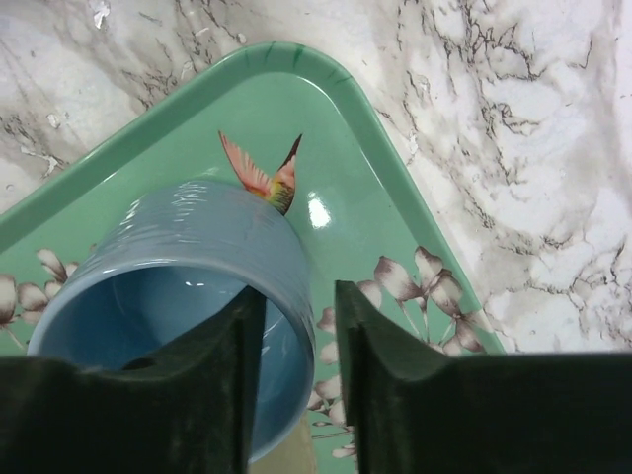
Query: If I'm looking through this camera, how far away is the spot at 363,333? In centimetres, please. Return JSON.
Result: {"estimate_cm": 9.1}
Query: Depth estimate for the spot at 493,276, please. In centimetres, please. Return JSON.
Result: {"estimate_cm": 24.0}
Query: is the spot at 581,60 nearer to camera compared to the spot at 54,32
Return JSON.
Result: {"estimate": false}
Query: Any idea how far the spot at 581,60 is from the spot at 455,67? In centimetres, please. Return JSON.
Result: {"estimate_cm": 7.0}
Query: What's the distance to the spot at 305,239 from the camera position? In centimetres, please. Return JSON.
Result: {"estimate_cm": 20.9}
